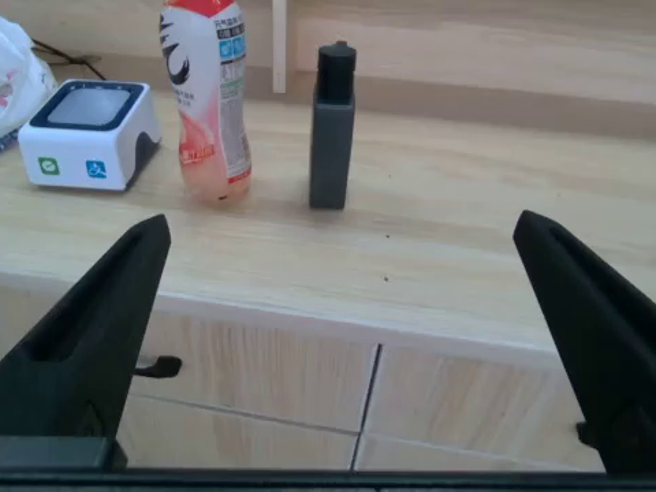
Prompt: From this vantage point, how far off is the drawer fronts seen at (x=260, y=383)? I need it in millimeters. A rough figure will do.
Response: 399 millimeters, roughly.

